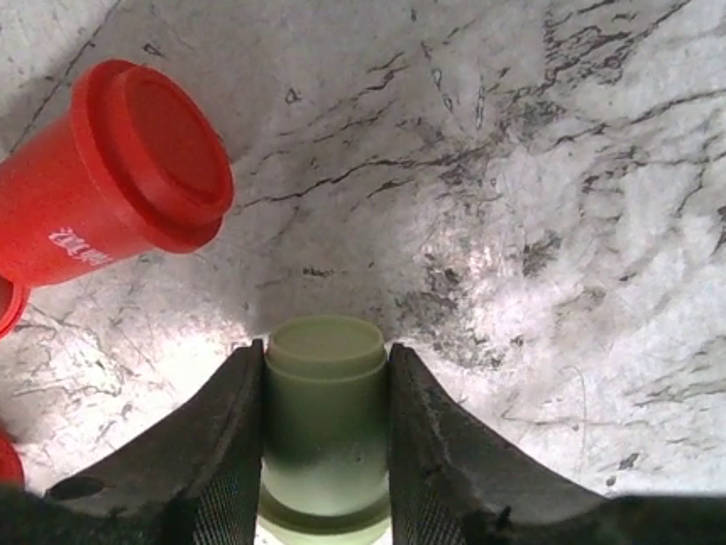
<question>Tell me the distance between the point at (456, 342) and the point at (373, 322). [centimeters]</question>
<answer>Roughly 2.1cm in a straight line.</answer>
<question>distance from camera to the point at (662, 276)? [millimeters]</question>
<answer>Depth: 159mm.</answer>
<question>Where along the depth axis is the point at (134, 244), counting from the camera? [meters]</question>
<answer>The depth is 0.118m.</answer>
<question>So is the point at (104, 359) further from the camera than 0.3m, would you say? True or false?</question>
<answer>false</answer>
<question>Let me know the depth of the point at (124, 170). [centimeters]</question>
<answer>10.7cm from the camera.</answer>
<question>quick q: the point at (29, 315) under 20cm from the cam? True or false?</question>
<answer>true</answer>
